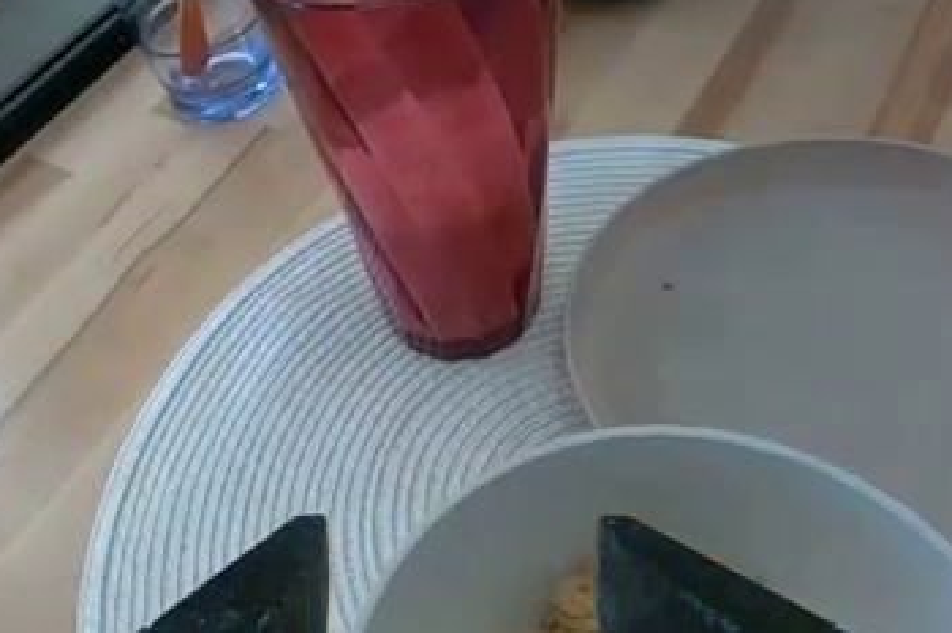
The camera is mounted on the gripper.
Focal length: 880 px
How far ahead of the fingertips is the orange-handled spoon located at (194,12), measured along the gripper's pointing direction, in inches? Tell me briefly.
The orange-handled spoon located at (194,12) is 14.4 inches ahead.

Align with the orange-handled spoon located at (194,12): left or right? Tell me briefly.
Left, as far as I can tell.

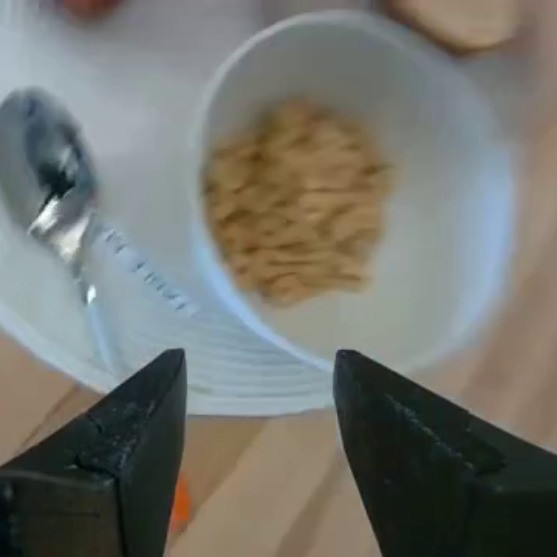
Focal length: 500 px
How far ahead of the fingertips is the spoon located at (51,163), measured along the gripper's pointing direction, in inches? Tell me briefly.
The spoon located at (51,163) is 4.8 inches ahead.

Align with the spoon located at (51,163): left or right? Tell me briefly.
Left, as far as I can tell.

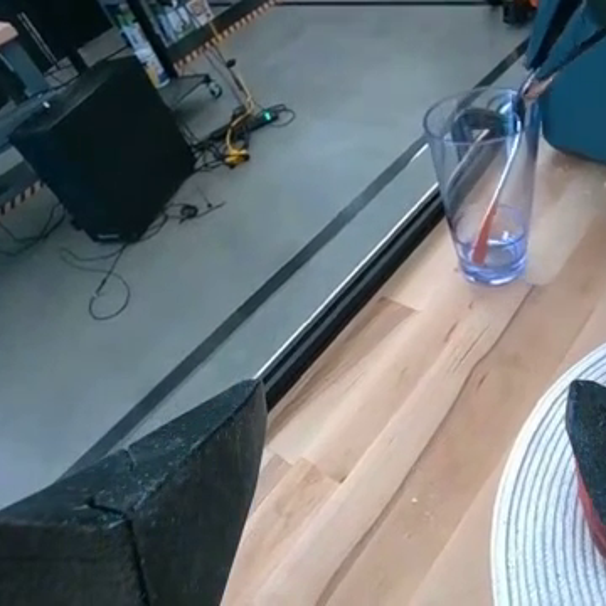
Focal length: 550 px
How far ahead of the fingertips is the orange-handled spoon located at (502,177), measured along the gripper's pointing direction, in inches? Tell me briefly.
The orange-handled spoon located at (502,177) is 12.7 inches ahead.

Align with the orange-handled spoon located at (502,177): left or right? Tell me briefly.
Right, as far as I can tell.

